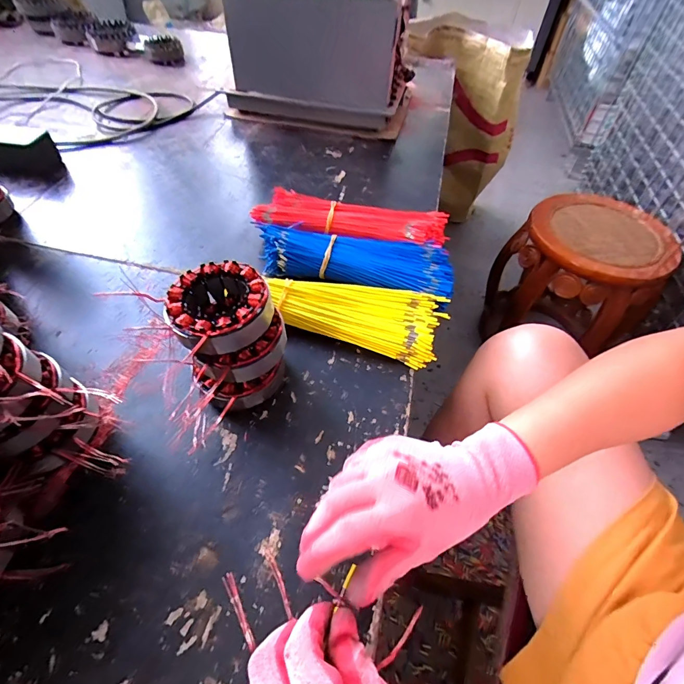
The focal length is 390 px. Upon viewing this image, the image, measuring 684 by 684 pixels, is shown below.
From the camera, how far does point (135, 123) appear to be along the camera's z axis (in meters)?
0.73

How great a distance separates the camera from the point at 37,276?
1.641 ft

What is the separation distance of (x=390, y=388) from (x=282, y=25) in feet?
2.13

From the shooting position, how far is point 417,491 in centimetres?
23.7

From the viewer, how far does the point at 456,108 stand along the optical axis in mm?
1102

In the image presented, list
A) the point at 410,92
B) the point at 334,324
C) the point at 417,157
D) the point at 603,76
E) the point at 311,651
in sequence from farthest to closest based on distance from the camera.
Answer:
1. the point at 603,76
2. the point at 410,92
3. the point at 417,157
4. the point at 334,324
5. the point at 311,651

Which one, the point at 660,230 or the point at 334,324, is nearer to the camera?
the point at 334,324

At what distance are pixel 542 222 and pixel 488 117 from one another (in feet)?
1.46

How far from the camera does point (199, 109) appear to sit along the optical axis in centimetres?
77.6

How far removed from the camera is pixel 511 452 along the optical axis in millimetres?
275

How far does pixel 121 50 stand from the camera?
944mm

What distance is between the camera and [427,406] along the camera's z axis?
3.287ft

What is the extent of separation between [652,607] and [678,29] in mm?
1294

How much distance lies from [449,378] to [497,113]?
0.75m

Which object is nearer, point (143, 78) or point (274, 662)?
point (274, 662)

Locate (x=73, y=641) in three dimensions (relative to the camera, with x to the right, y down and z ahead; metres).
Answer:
(-0.192, 0.213, 0.278)

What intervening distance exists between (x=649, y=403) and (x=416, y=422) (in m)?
0.70

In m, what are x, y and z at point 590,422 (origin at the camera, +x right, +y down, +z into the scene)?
(0.188, 0.061, 0.296)

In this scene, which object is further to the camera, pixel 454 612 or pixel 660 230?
pixel 660 230

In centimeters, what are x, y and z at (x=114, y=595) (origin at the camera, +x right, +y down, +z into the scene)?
(-17.2, 19.2, 29.5)

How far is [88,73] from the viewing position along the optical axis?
34.43 inches

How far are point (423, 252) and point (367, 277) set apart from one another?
0.276ft

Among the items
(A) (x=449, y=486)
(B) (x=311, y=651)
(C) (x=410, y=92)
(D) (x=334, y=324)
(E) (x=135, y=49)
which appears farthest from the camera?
(E) (x=135, y=49)
